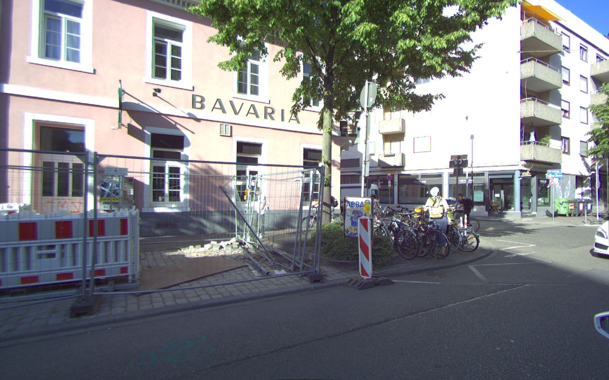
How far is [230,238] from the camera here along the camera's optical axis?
8.84 metres

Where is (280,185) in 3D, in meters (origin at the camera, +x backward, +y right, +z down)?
(-13.20, -1.12, -0.27)

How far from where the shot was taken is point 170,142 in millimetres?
11100

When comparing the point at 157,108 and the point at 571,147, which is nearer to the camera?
the point at 157,108

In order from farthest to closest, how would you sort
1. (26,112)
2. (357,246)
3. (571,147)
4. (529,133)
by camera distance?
(571,147) → (529,133) → (26,112) → (357,246)

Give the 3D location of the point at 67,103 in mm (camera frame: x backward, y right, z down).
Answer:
(-9471, -7271, -2606)

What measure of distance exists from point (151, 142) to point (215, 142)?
7.12 ft

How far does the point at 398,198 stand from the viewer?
30.8 metres

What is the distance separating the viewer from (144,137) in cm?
1055

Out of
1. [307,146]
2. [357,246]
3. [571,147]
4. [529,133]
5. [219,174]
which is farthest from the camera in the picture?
[571,147]

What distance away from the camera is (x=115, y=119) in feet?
32.9

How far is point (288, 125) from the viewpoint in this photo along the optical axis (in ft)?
43.5

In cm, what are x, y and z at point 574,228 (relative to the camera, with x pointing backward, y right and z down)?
(-1464, 1255, 162)

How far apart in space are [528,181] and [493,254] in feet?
66.2

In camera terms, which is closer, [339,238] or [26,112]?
[339,238]

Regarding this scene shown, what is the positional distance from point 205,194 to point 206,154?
1.44 m

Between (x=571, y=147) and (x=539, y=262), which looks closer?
(x=539, y=262)

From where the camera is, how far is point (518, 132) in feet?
81.5

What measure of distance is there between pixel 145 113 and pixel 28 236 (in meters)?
7.08

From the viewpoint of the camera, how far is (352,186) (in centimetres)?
2581

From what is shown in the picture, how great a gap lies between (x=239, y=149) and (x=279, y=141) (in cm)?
177

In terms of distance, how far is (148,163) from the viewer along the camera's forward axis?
10753 millimetres

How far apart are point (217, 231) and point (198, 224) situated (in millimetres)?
733
